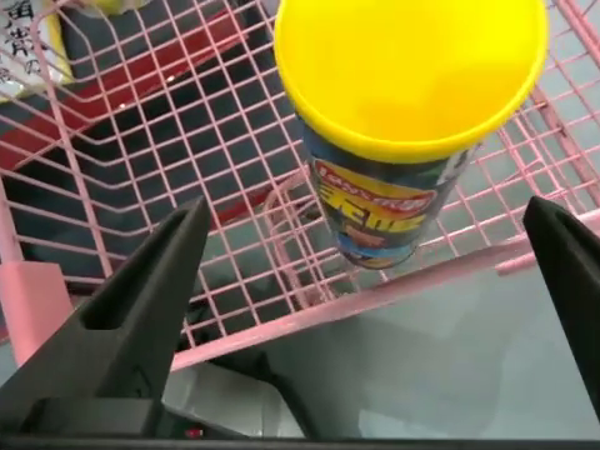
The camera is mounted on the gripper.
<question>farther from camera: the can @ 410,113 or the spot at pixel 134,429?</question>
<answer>The can @ 410,113 lies farther out.</answer>
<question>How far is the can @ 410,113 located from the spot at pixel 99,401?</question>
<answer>Approximately 8.8 centimeters.</answer>
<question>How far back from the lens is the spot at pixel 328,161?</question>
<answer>Approximately 13.2 centimeters.</answer>
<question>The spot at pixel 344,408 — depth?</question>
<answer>The camera is 82.2 centimeters from the spot at pixel 344,408.</answer>
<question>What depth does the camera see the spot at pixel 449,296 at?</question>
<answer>The spot at pixel 449,296 sits about 81.4 centimeters away.</answer>
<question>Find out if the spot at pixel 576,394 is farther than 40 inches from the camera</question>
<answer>no</answer>
